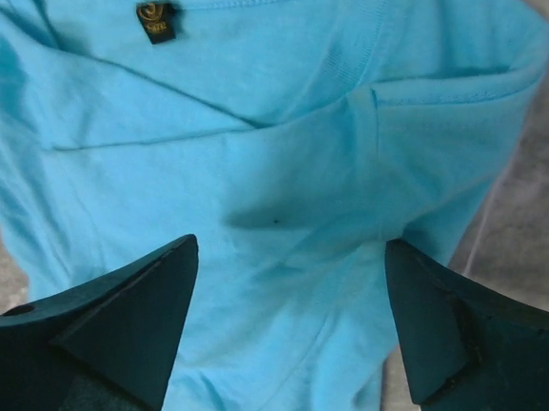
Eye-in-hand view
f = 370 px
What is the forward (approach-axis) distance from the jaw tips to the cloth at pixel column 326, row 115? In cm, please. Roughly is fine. about 3 cm
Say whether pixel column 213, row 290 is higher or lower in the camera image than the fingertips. lower
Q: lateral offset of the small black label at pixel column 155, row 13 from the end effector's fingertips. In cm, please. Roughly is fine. left by 5 cm
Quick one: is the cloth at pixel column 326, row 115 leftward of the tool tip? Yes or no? no
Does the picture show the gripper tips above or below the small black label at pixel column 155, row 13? below
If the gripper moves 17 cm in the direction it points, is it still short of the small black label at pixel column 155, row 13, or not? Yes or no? no
